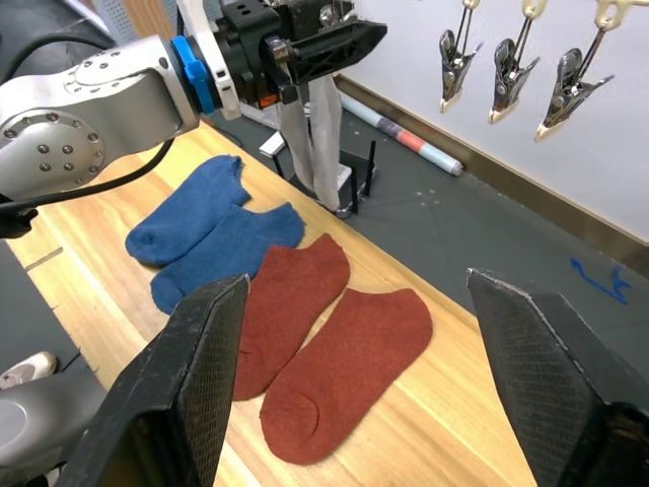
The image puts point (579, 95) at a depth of 246 mm.
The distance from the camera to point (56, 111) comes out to 209 mm.
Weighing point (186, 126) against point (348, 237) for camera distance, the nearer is point (186, 126).
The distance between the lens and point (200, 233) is 462 mm.
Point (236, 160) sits 509 mm from the camera.
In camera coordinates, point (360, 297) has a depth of 408 mm.
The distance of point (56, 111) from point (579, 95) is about 307 mm.
